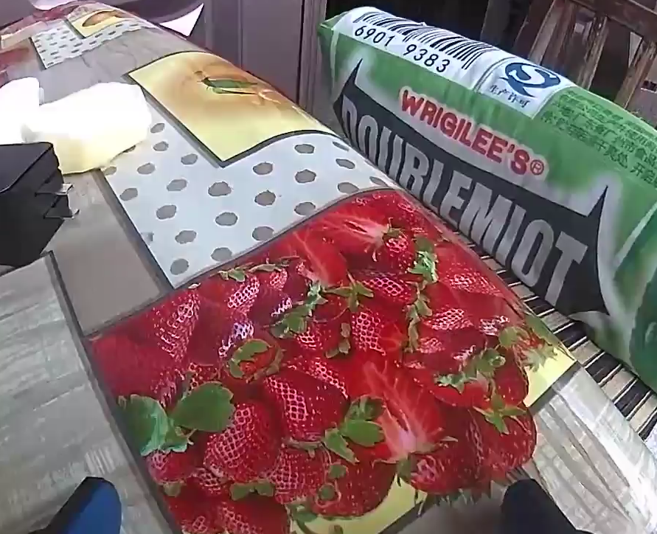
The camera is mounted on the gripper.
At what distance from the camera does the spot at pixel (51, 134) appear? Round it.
approx. 0.19 m
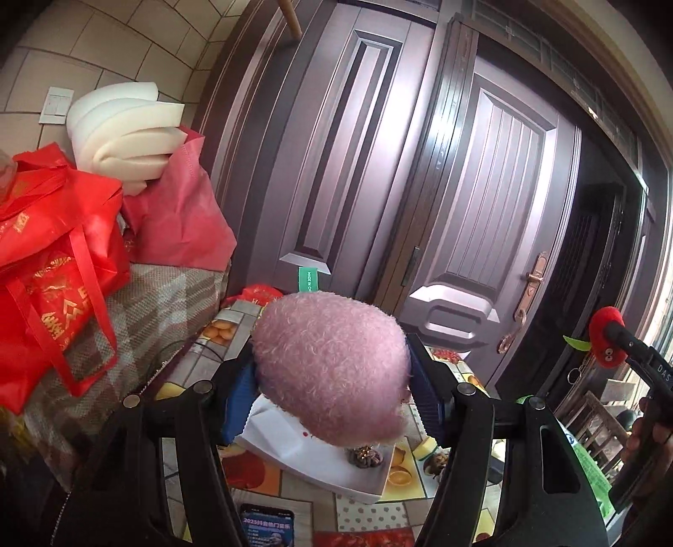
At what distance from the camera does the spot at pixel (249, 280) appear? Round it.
approx. 1.04 m
